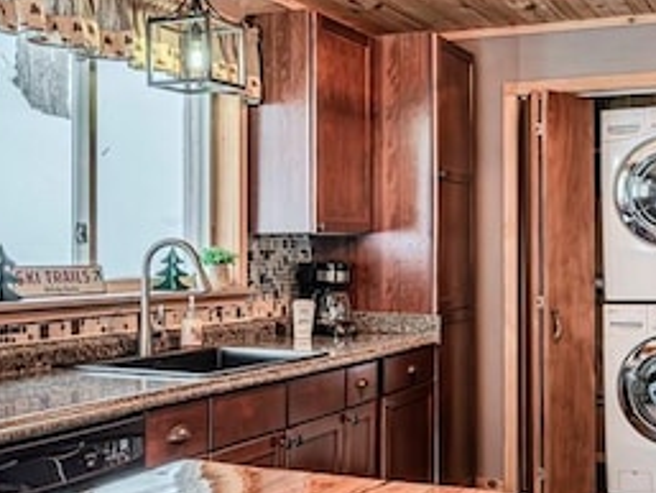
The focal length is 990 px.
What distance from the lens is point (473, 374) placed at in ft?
15.9

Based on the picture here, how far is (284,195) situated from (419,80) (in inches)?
35.7

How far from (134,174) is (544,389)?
216 centimetres

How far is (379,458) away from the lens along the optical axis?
12.5ft

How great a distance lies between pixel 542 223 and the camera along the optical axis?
15.1ft

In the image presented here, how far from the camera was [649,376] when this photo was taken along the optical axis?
4885 mm

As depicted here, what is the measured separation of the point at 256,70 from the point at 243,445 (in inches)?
68.3

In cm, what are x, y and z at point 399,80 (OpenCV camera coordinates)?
(33, -77, 454)

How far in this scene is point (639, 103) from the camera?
515 cm

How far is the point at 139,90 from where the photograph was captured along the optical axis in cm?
366

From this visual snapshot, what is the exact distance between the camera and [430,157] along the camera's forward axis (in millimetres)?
4468

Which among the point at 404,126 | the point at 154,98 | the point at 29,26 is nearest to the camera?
the point at 29,26

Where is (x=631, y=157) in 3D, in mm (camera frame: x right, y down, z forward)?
(1538, -452, 4909)

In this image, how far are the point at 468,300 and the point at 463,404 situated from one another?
20.0 inches

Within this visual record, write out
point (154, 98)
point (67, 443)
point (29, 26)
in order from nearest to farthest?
point (67, 443) → point (29, 26) → point (154, 98)

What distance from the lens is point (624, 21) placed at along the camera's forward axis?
15.2 ft

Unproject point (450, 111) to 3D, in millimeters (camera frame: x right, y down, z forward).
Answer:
(582, -638, 4627)

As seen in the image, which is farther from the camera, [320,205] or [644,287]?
[644,287]

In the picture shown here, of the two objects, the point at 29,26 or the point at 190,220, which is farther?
the point at 190,220

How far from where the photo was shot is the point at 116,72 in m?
3.52

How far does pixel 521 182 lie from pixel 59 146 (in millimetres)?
2351

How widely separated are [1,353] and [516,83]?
9.80ft
